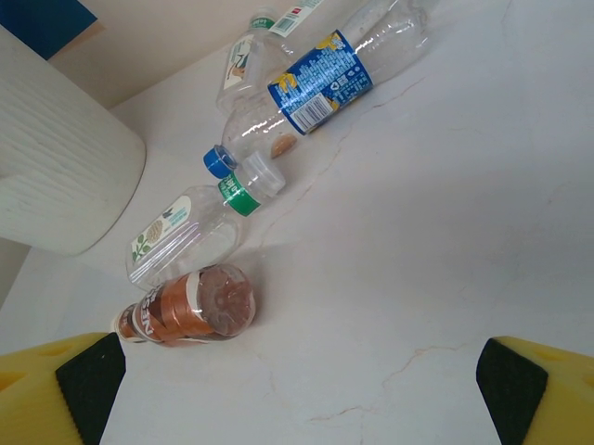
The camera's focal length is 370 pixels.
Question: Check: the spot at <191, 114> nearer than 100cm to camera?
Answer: Yes

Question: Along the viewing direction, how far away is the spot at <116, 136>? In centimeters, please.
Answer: Roughly 50.3cm

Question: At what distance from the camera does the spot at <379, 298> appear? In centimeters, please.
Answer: Roughly 24.4cm

